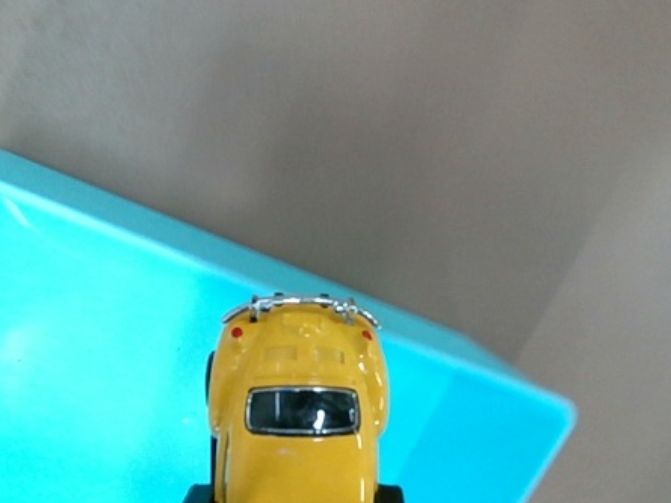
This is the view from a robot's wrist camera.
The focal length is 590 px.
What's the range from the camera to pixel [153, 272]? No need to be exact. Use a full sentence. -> The distance between the camera and pixel [153, 272] comes out to 0.32 metres.
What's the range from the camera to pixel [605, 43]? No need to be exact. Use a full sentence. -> The distance between the camera and pixel [605, 43] comes out to 0.35 metres.
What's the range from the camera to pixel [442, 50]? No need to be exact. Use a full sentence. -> The distance between the camera and pixel [442, 50] comes out to 0.33 metres.
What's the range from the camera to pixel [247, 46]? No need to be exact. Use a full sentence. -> The distance between the camera and pixel [247, 46] comes out to 0.30 metres.
